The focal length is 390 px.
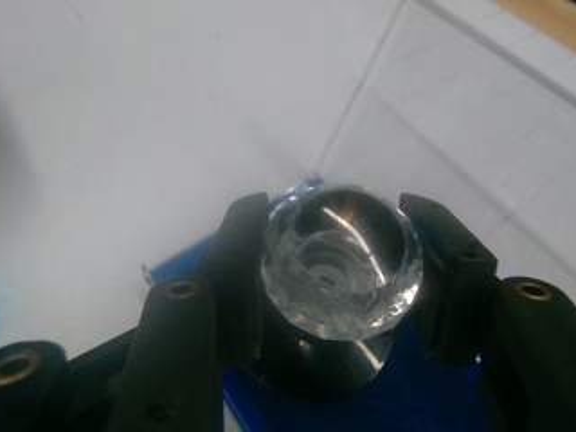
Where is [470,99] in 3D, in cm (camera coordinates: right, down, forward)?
(11.3, -7.2, 23.6)

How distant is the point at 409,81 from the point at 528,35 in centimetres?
11.3

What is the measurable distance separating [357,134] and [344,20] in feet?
0.356

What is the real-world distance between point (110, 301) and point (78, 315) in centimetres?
1.3

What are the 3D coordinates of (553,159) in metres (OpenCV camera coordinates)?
(0.149, -0.032, 0.213)

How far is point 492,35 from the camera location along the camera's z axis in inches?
10.73

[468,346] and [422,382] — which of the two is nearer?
[468,346]

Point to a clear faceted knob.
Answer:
(339, 261)

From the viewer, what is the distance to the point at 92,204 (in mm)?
190

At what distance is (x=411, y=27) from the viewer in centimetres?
27.4

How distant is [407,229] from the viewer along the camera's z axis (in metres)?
0.086

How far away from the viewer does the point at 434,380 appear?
0.137m

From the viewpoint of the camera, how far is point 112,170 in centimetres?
20.0

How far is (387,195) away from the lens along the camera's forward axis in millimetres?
196

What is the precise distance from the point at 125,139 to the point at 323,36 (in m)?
0.147

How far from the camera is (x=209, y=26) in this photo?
26.7 centimetres

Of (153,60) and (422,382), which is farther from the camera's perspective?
(153,60)

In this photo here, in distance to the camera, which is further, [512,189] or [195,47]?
[195,47]
